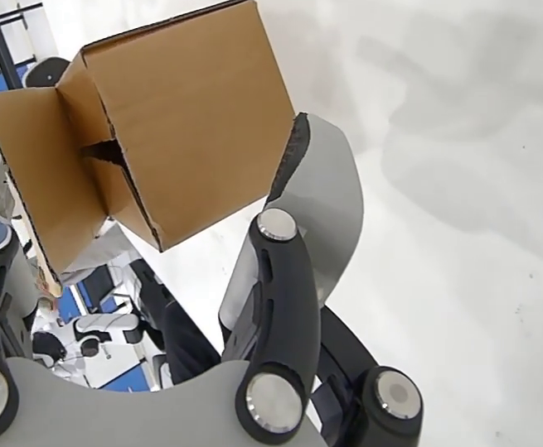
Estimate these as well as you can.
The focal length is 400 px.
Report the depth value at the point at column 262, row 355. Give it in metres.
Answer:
0.072 meters
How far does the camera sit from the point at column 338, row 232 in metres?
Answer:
0.099 meters
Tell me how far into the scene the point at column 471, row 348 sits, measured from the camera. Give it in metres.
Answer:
0.171 meters
